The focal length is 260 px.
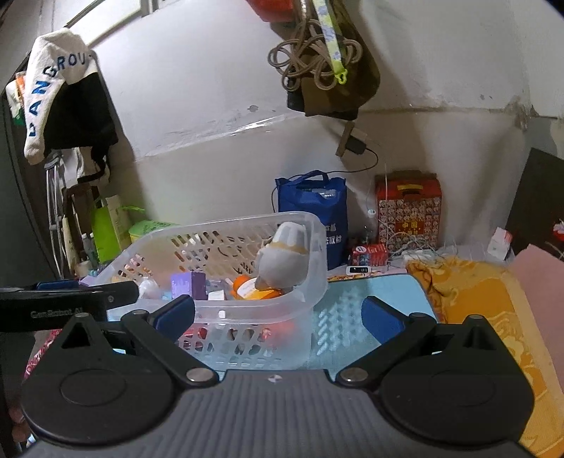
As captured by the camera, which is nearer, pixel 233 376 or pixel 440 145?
pixel 233 376

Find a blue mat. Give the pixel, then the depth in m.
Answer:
(393, 292), 0.357 m

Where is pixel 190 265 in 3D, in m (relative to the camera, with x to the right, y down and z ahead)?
(-0.146, 0.049, 0.414)

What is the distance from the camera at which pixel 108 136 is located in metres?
0.944

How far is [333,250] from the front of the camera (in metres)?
0.944

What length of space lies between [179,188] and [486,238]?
142.8cm

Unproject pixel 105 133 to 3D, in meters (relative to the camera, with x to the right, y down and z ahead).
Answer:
(-0.778, -0.457, 0.923)

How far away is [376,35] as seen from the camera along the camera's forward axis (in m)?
0.690

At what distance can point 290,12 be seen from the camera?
58.8cm

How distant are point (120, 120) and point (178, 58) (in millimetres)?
423

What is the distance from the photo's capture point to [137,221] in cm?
121.5

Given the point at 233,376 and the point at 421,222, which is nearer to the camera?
the point at 233,376

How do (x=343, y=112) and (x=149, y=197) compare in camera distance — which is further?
(x=149, y=197)

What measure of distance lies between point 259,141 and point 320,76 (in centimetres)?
41.2

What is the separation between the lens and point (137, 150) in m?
1.062

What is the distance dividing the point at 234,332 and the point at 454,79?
1.077 meters

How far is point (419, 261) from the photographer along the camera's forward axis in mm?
884

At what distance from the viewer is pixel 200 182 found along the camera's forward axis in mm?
1080
